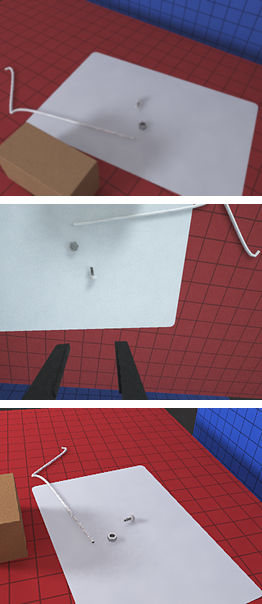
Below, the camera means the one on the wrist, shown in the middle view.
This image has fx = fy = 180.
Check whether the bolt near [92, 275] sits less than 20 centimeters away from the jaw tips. Nope.
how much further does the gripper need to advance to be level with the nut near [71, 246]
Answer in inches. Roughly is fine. 11 inches.
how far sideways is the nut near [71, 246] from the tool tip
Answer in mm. 56 millimeters left.
